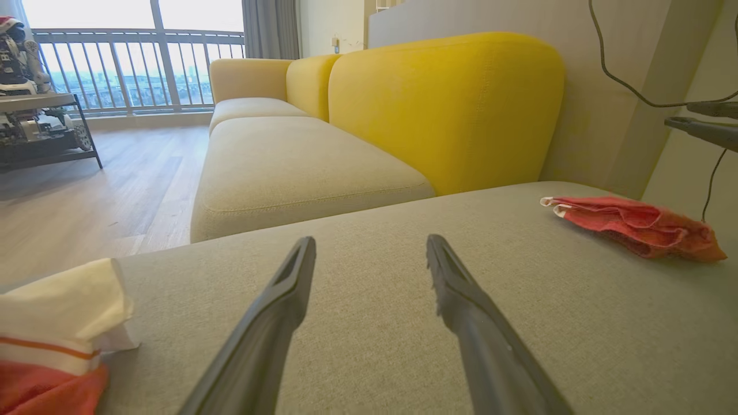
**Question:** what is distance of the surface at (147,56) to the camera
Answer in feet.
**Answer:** 9.6 ft

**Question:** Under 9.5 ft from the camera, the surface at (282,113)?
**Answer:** yes

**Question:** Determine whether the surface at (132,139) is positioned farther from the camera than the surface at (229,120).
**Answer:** yes

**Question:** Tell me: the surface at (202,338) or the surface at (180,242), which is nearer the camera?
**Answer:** the surface at (202,338)

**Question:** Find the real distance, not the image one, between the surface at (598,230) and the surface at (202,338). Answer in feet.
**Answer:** 1.5 ft

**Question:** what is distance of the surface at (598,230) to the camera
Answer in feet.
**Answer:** 1.2 ft

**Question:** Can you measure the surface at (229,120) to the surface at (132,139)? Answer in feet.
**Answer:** 6.4 ft

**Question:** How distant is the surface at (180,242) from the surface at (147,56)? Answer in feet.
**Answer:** 10.3 ft

